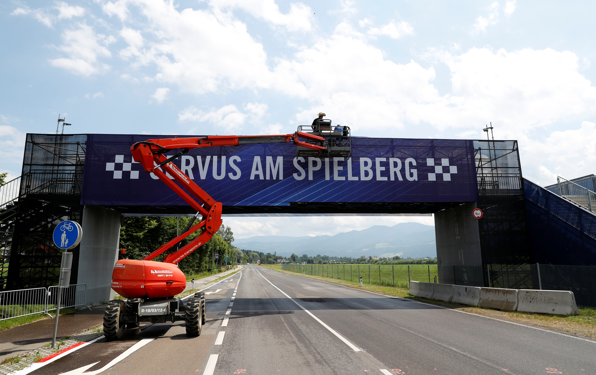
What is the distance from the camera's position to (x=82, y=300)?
17.1m

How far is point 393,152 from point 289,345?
1360cm

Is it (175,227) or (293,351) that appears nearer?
(293,351)

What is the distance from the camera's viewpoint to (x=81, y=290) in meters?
17.1

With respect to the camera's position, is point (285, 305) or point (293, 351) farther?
point (285, 305)

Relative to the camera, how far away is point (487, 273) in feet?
61.0

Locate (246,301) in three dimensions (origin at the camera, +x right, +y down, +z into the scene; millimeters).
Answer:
(-2897, 6331, 19422)

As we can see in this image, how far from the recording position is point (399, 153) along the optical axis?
19.6 meters

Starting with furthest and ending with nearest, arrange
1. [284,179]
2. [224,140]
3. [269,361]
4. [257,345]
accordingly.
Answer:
[284,179], [224,140], [257,345], [269,361]

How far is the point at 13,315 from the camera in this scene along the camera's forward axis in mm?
12688

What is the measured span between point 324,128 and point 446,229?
413 inches

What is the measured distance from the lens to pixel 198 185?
18.2 metres

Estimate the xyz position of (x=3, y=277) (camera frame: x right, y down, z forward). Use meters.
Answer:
(-14.46, 4.44, 17.11)

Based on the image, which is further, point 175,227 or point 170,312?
point 175,227

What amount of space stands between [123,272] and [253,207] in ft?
32.4

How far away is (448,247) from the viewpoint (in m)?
21.6

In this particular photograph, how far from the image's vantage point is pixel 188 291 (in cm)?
2669

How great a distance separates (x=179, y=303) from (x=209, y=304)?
8245mm

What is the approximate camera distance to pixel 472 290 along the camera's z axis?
640 inches

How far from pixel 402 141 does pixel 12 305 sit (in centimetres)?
1919

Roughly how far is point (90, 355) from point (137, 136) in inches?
507

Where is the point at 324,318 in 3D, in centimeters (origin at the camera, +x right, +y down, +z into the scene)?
(97, 478, 1268)

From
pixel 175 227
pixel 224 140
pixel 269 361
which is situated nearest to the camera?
pixel 269 361
